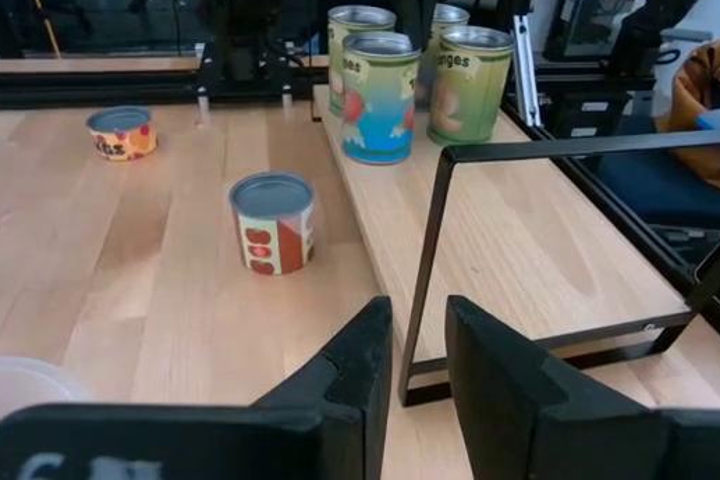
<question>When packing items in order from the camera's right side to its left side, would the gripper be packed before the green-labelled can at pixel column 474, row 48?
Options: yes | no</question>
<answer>no</answer>
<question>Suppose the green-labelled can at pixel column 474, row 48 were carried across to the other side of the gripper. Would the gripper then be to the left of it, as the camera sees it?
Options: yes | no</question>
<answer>no</answer>
